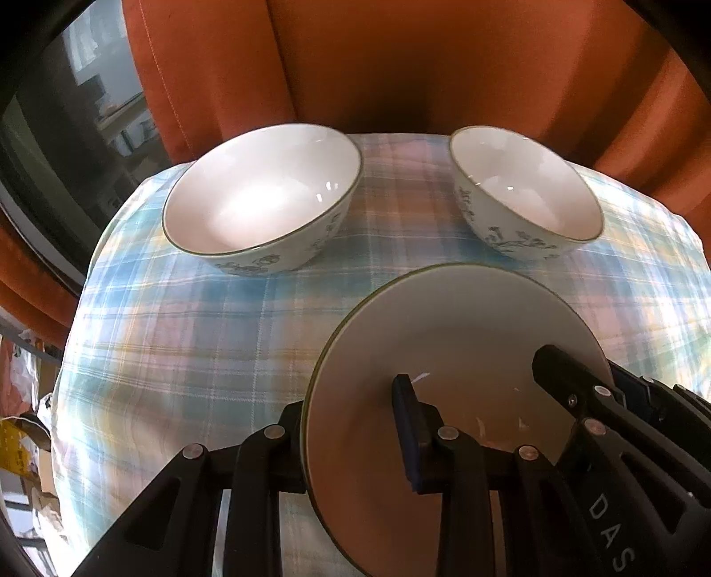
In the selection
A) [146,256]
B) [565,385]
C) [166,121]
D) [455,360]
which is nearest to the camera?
[565,385]

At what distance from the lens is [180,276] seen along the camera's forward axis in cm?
18.5

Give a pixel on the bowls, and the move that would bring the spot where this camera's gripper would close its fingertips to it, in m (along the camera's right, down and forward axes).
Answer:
(262, 195), offset (-0.070, -0.118, 0.049)

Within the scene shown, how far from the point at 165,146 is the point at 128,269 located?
197 mm

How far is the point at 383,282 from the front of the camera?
7.05 inches

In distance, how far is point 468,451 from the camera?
66mm

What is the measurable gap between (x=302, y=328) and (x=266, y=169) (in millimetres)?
117

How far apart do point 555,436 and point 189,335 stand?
22.4 cm

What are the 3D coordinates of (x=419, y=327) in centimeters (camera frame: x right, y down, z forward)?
(2.4, 0.7, 10.8)

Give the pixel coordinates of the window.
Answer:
(67, 133)

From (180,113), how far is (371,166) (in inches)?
9.88

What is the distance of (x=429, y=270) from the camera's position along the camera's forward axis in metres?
0.096

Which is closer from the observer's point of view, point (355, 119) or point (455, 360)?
point (455, 360)

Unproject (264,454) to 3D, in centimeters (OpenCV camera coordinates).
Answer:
(-2.6, 4.0, 6.6)

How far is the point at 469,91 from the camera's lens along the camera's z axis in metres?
0.209

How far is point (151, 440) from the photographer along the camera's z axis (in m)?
0.127

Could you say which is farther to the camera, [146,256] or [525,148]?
[146,256]

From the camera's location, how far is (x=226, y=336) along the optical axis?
163 mm

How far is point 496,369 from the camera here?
4.61 inches
